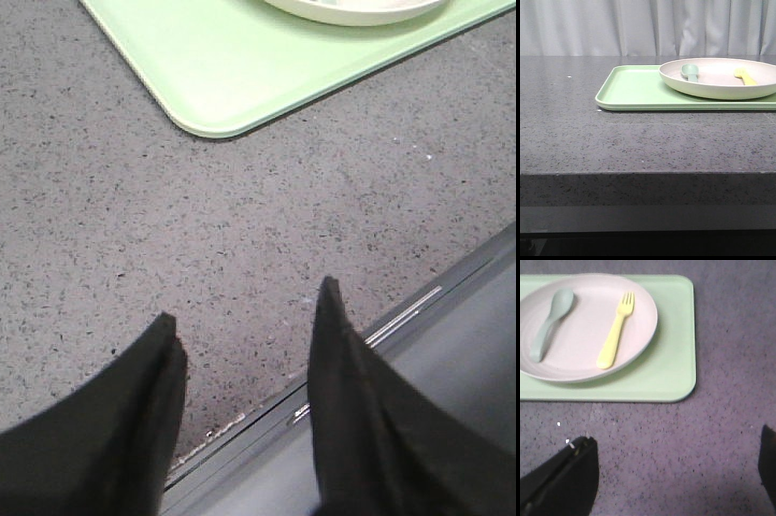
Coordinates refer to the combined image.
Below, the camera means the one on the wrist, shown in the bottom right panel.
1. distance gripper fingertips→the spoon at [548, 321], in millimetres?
362
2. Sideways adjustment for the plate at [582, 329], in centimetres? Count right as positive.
-14.2
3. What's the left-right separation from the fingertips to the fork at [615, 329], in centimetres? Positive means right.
-8.9
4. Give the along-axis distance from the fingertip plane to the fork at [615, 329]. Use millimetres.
300
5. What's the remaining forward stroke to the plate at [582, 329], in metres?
0.308
